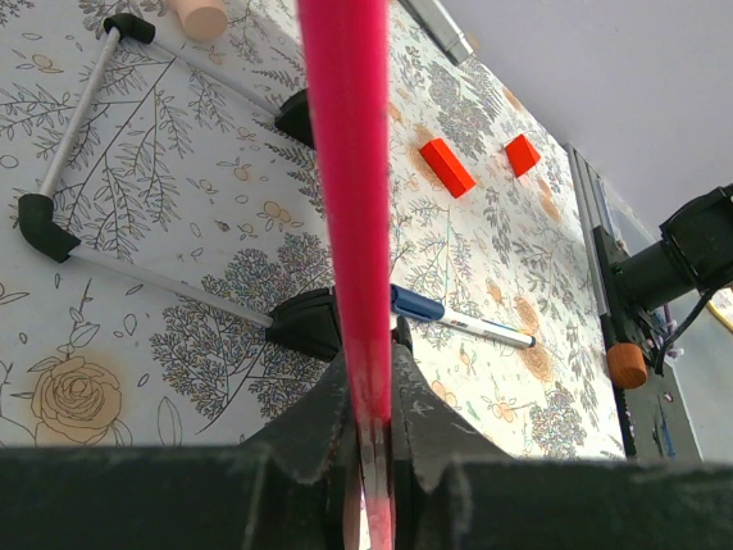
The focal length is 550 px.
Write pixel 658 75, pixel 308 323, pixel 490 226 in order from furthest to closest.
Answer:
pixel 658 75
pixel 490 226
pixel 308 323

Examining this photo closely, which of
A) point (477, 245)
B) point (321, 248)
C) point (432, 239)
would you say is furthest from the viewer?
point (477, 245)

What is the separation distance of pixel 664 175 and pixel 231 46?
741 mm

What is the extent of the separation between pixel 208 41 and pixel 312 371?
0.210 metres

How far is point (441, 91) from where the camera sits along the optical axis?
1.856 ft

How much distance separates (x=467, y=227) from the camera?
436 mm

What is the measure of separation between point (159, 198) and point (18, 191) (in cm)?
5.5

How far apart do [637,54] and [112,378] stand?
2.587 ft

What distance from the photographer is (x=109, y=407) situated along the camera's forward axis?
0.596 ft

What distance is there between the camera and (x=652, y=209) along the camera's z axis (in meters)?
0.881

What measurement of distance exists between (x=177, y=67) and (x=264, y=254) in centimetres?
11.8

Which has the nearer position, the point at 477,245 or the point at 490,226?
the point at 477,245

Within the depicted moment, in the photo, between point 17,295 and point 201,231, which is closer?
point 17,295

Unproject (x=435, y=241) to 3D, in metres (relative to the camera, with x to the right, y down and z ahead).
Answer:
(0.048, -0.023, 0.387)

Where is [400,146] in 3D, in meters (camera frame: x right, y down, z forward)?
(0.027, -0.100, 0.432)

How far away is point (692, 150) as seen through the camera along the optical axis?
2.659ft

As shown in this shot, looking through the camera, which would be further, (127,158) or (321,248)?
(321,248)

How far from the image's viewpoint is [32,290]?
0.608 ft

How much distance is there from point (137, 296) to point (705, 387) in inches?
26.43

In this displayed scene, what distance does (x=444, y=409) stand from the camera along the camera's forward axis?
0.319 ft

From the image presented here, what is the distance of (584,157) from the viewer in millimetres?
844

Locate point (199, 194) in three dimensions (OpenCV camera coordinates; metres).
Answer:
(-0.078, -0.037, 0.260)

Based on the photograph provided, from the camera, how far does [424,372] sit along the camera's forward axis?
11.83 inches
